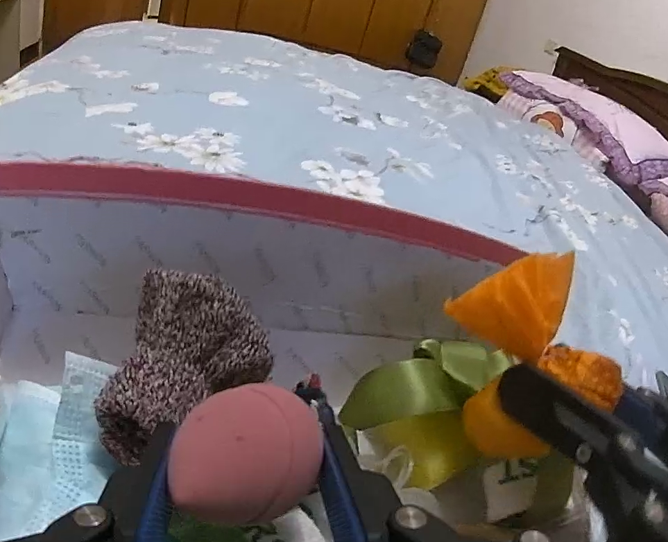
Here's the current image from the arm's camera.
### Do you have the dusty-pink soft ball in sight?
yes

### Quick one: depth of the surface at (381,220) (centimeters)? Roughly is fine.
18 centimeters

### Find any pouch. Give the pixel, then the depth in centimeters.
(517,303), 13 centimeters

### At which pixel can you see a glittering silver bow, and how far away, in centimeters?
no glittering silver bow in view

